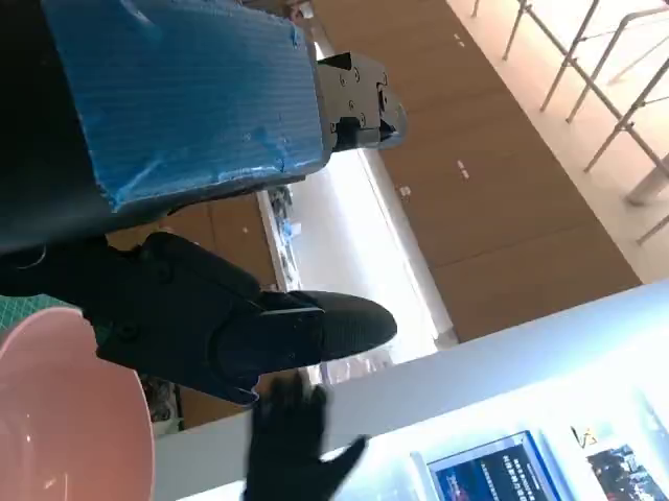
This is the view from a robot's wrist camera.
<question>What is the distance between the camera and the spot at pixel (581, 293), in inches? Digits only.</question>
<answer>64.9</answer>
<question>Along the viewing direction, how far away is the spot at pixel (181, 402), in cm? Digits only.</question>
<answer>158.5</answer>
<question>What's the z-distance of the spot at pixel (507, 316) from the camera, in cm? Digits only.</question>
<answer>164.8</answer>
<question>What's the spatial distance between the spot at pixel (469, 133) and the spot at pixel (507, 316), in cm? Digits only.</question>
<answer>93.7</answer>
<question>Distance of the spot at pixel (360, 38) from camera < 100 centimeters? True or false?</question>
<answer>False</answer>
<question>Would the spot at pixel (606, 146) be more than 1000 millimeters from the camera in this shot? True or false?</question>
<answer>True</answer>
